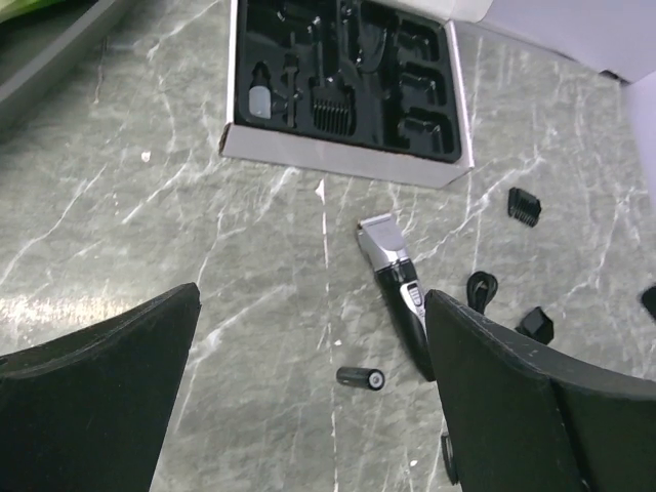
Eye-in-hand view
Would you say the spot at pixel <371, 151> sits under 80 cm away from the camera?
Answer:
yes
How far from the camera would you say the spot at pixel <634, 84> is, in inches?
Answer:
about 29.5 in
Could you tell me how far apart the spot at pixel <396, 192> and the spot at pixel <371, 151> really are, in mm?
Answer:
about 84 mm
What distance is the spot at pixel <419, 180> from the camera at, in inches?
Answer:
about 18.8 in
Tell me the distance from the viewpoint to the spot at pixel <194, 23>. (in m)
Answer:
about 0.431 m
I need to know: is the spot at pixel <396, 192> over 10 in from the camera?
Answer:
yes
